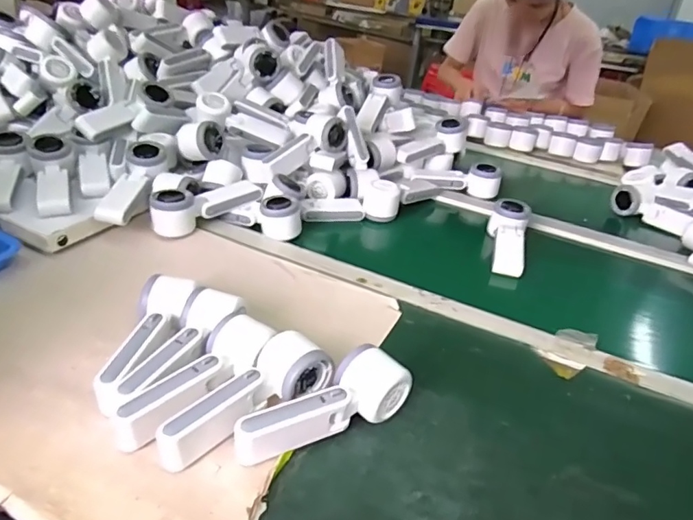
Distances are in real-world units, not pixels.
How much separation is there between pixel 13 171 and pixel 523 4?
4.235ft

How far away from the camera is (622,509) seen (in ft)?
1.44

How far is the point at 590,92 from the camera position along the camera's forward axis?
1.60 metres

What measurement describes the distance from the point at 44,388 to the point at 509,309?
65.64 inches

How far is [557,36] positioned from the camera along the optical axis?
5.039ft

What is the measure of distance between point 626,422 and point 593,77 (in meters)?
1.36

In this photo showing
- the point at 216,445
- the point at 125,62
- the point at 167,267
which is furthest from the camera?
the point at 125,62

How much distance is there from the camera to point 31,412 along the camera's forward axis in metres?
0.47

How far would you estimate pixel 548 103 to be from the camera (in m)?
1.65

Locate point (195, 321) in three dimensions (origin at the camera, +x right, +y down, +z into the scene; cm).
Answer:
(-15.5, 6.3, 53.1)

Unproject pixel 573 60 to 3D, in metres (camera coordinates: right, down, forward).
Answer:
(0.692, -0.606, 1.564)

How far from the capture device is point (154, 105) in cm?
90.2

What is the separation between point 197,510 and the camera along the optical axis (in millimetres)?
399

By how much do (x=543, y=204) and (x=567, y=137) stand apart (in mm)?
190

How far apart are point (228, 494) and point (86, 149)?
61.5 cm

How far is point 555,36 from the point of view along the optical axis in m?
1.54

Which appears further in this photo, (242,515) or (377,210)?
(377,210)

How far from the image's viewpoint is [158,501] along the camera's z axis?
40.5 centimetres

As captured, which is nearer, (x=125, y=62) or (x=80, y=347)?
(x=80, y=347)

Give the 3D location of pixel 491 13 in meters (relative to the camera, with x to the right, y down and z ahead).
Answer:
(0.454, -0.771, 1.608)

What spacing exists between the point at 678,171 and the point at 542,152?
32.6 centimetres

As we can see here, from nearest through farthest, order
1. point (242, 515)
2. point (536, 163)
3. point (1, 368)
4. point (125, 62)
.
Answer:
point (242, 515) < point (1, 368) < point (125, 62) < point (536, 163)

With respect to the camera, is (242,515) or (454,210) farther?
(454,210)
